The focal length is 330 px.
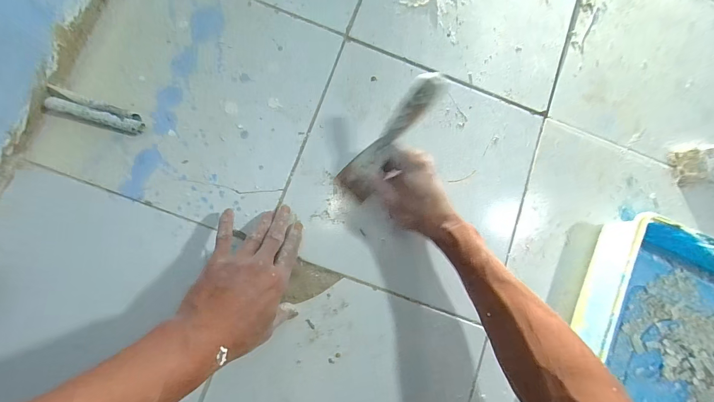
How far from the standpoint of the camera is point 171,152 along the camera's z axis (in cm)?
40.1

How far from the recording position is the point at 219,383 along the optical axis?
37.5 centimetres

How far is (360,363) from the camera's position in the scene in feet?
1.28

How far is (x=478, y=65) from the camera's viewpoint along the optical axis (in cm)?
46.4

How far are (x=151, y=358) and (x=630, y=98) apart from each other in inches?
26.03

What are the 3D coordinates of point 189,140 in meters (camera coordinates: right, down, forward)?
(-0.207, -0.074, 0.405)

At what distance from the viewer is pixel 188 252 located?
39.4 cm

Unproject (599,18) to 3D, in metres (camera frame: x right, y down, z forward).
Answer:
(0.369, -0.277, 0.499)

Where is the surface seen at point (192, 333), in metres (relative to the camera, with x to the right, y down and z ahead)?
(-0.126, 0.102, 0.252)

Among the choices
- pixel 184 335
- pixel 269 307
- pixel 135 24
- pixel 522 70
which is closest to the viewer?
pixel 184 335

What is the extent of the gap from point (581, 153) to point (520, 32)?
19.3 centimetres

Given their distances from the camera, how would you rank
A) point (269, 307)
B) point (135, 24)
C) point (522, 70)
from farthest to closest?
point (522, 70) → point (135, 24) → point (269, 307)

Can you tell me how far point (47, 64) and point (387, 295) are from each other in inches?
18.87

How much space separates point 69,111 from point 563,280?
2.101 feet

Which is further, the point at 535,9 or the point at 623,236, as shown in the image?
the point at 535,9

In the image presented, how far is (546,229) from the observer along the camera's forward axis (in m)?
0.45

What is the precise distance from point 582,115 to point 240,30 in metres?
0.49

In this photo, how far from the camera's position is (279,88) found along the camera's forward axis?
427 millimetres

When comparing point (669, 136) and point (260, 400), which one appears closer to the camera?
point (260, 400)

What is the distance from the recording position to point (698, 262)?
1.423 feet

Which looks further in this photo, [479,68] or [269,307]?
[479,68]

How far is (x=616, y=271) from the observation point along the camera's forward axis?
0.39m

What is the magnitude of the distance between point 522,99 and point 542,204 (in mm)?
150
